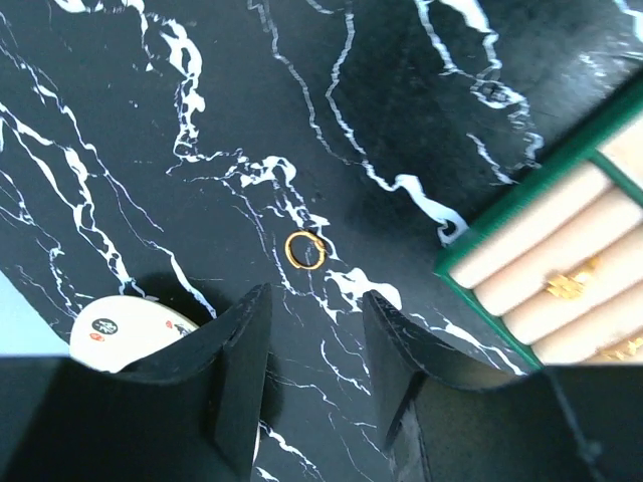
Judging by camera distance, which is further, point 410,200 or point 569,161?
point 410,200

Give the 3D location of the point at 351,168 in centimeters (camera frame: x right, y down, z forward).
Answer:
(1.3, -3.4, 17.7)

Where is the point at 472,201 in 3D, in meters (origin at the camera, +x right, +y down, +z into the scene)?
(0.063, -0.018, 0.163)

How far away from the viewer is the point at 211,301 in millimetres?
236

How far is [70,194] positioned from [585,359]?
29.1cm

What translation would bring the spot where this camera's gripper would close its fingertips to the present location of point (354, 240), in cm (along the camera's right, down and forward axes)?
(1.7, -2.1, 4.0)

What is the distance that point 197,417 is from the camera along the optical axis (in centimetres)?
6.4

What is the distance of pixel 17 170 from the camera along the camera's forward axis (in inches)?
10.15

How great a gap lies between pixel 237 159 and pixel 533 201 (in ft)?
0.440

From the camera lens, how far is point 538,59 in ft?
0.455

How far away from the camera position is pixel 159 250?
9.33 inches

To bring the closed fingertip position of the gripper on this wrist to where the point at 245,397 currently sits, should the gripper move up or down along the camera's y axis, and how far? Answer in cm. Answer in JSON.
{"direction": "down", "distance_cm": 2.1}

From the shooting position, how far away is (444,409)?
0.054m

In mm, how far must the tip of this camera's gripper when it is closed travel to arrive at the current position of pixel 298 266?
56

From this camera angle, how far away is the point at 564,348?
0.497ft

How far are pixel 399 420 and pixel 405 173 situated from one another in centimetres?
11.1

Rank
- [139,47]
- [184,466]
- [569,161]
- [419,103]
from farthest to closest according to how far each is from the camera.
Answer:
[139,47]
[419,103]
[569,161]
[184,466]

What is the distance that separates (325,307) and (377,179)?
2.95 inches

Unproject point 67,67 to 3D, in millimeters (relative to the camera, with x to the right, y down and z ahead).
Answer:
(-141, -98, 214)

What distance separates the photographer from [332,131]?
17.4cm

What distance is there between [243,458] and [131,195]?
17.9 centimetres

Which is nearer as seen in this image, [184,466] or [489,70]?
[184,466]

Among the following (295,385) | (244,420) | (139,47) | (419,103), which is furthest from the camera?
(295,385)

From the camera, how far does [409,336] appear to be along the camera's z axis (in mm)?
95

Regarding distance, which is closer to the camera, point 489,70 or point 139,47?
point 489,70

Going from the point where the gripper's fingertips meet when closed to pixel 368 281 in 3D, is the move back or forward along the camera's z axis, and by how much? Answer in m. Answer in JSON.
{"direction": "forward", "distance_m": 0.045}

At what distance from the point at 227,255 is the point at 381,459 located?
0.151 meters
